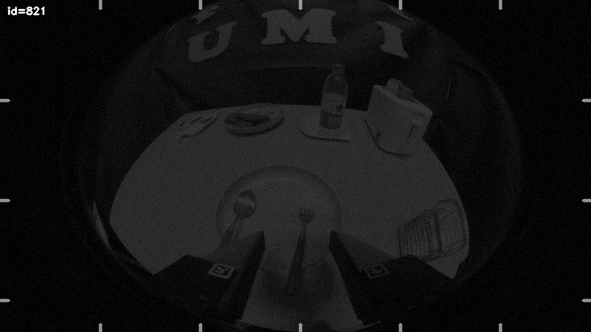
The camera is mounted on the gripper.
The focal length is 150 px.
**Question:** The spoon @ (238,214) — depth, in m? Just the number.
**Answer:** 0.216

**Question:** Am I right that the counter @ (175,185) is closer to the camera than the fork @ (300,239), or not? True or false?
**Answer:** False

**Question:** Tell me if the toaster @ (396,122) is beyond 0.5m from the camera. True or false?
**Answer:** False

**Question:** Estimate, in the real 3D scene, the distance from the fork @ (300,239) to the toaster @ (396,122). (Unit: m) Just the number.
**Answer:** 0.346

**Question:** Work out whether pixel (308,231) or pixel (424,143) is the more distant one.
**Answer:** pixel (424,143)

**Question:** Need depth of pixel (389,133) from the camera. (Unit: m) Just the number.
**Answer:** 0.315

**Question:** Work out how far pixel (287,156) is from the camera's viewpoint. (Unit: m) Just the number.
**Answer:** 0.348

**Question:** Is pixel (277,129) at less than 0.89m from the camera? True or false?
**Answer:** True

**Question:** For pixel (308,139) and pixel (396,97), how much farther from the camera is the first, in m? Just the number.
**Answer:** 0.140

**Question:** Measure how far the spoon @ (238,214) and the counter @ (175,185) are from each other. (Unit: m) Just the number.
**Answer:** 0.219

